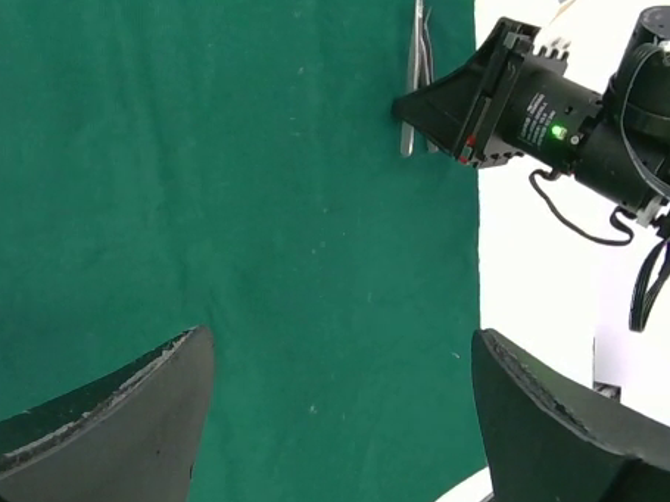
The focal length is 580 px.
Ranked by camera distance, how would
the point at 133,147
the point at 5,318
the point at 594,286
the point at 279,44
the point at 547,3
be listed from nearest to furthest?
1. the point at 5,318
2. the point at 133,147
3. the point at 279,44
4. the point at 547,3
5. the point at 594,286

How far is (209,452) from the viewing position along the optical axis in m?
0.368

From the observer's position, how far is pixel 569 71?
693 millimetres

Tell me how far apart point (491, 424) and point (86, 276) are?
0.823 ft

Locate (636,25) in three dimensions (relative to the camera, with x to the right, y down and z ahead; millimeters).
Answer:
(167, -124, 313)

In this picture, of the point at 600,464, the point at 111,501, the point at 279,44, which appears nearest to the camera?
the point at 600,464

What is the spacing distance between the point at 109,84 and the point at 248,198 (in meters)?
0.106

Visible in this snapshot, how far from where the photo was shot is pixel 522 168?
624mm

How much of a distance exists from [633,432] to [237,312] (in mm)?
320

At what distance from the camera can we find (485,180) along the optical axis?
0.573 m

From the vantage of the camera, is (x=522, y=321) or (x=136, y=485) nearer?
(x=136, y=485)

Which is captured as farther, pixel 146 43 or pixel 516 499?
pixel 146 43

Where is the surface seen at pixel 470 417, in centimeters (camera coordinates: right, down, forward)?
(13.9, 17.0, 58.0)

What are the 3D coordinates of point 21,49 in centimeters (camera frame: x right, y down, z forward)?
(-15.0, -9.7, 28.6)

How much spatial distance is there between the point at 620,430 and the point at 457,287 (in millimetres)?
477

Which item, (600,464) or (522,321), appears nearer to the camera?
(600,464)

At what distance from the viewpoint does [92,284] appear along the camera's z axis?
314 millimetres

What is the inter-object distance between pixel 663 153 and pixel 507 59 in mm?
118

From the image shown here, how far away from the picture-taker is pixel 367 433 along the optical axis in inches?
18.61

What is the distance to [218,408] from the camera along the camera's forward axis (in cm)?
37.3

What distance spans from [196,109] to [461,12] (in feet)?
0.979

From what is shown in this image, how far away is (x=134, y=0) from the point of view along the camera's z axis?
1.063 ft

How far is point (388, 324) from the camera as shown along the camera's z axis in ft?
1.584
